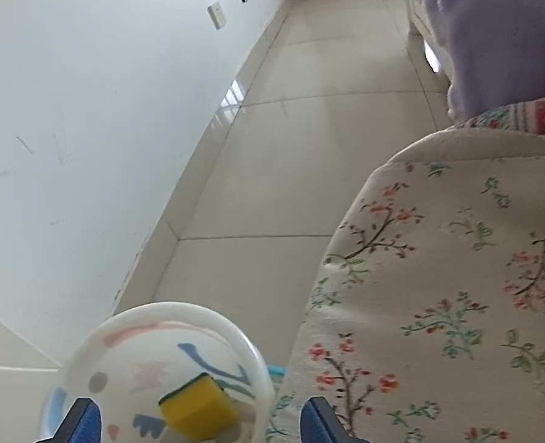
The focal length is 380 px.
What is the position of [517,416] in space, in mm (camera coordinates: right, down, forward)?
(140, 93, 155)

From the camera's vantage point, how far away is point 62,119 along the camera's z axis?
1.738 ft

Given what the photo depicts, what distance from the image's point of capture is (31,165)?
1.530 feet

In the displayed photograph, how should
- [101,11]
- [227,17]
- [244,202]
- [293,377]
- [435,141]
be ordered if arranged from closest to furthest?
[293,377]
[435,141]
[101,11]
[244,202]
[227,17]

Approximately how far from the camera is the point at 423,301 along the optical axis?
21.8 centimetres

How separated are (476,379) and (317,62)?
135.7 cm

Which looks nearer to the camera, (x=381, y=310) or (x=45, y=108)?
(x=381, y=310)

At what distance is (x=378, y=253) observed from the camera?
0.812ft

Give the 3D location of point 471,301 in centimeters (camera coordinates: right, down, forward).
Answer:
(12.6, 4.2, 21.0)

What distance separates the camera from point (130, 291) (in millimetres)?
649

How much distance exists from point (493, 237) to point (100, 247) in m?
0.572

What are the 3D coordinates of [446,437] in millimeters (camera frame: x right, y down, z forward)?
(97, 104, 160)

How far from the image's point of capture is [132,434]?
322 mm

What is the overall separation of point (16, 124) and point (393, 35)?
4.843 ft

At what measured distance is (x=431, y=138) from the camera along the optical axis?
251 millimetres

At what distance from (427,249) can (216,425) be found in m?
0.271

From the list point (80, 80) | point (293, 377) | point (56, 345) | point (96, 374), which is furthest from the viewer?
point (80, 80)

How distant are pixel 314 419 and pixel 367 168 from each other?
30.97 inches

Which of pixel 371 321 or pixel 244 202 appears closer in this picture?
pixel 371 321

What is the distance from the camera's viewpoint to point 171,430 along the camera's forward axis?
14.68 inches

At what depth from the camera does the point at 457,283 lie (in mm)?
220

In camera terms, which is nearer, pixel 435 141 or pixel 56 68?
pixel 435 141

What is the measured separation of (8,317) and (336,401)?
0.443 metres
